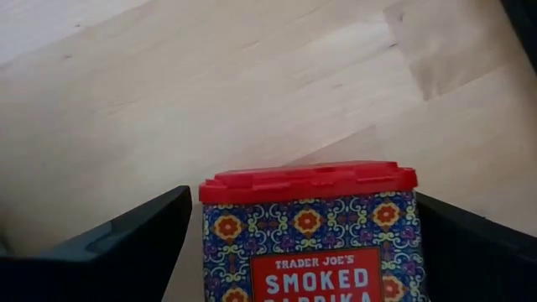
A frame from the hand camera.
finger-to-red tub at [308, 244] gap ... 3 cm
